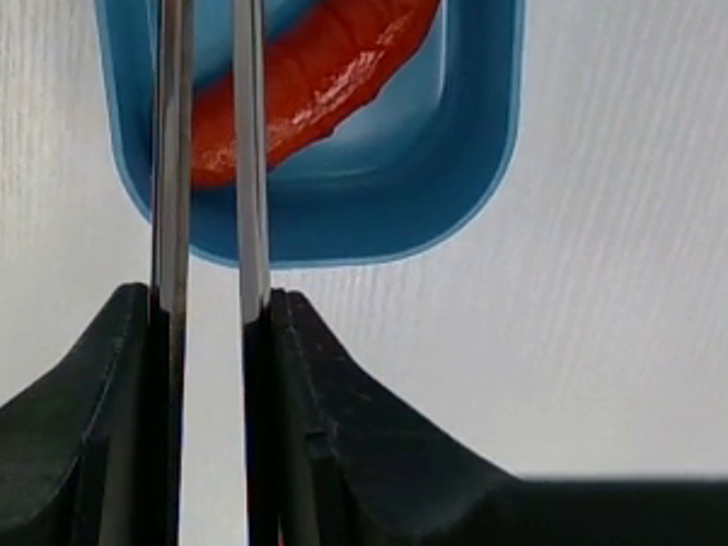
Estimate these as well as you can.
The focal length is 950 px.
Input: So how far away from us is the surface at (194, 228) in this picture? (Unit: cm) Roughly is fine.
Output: 25
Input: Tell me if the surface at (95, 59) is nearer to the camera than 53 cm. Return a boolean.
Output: true
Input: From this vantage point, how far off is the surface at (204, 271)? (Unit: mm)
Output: 298
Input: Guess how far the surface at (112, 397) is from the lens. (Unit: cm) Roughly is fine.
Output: 10
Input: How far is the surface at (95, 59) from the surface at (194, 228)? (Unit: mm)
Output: 59
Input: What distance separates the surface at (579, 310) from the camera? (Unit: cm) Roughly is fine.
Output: 32
